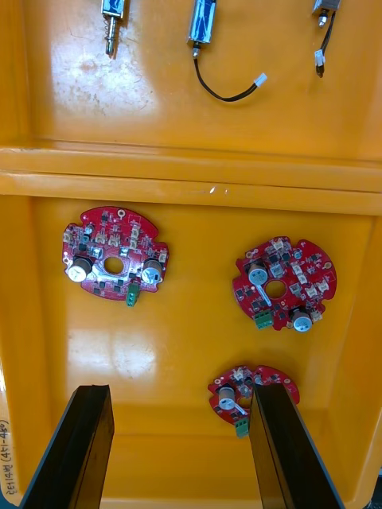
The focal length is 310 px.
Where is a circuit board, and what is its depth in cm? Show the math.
Location: (85, 253)
Endpoints: (63, 238), (166, 268)
Size in pixels = sqrt((166 - 63)^2 + (268 - 238)^2) = 107 px
True size: about 9.1 cm
Depth = focal length * true size / size in pixels = 310 * 9.1 / 107 = 26.4 cm
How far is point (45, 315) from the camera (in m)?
0.301
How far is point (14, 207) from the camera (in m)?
0.238
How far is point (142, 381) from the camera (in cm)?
32.6
